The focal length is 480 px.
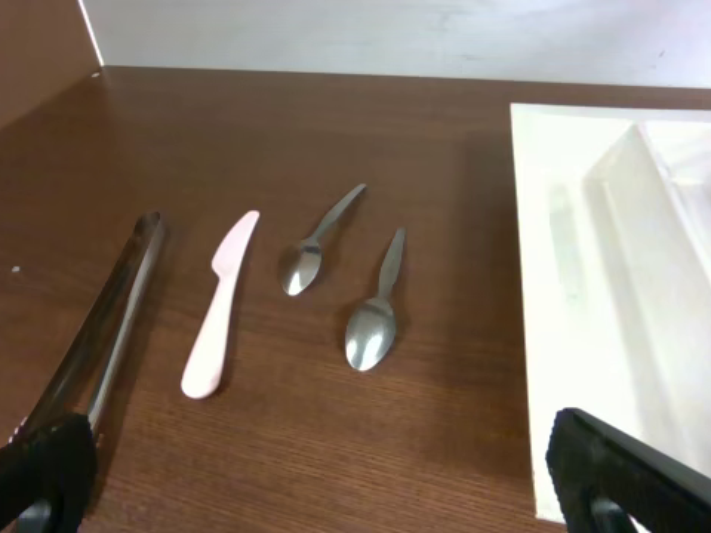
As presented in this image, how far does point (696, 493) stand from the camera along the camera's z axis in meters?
0.06

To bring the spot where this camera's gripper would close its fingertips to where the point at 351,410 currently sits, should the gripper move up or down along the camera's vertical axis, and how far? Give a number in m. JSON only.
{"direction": "down", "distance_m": 0.042}

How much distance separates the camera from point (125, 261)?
0.33m

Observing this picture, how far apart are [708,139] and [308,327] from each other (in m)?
0.32

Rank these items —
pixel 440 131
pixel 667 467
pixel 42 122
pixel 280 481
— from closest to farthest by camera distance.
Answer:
pixel 667 467, pixel 280 481, pixel 440 131, pixel 42 122

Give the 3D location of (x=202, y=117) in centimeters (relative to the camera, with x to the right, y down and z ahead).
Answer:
(-17.0, -16.5, 52.4)

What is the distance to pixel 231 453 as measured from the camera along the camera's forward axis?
23.6cm

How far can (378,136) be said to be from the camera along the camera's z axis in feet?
1.56

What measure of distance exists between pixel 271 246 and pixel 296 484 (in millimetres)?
179

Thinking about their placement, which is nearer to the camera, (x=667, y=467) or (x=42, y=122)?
(x=667, y=467)

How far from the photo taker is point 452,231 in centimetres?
36.2

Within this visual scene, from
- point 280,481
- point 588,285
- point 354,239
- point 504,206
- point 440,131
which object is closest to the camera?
point 280,481

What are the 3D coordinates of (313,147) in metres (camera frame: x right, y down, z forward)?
(-0.041, -0.115, 0.464)

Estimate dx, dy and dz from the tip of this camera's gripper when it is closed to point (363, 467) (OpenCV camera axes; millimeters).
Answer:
(11, 62, 136)

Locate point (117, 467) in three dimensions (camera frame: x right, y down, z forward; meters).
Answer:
(-0.118, 0.100, 0.231)

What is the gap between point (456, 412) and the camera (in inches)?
9.90

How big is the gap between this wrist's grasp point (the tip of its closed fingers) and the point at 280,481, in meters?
0.15

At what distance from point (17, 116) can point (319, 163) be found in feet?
1.29

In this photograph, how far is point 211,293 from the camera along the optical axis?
0.32 metres

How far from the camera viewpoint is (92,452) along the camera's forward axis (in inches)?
3.63

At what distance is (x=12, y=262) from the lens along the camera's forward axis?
35.0 cm

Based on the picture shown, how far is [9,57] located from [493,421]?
0.63 m

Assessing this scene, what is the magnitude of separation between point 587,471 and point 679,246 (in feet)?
0.79

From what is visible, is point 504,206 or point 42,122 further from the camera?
point 42,122

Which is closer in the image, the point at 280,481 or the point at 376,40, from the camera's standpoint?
the point at 280,481

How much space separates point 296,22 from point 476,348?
468 mm

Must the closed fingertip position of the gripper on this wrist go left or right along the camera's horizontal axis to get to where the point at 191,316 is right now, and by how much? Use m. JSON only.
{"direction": "left", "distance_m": 0.099}
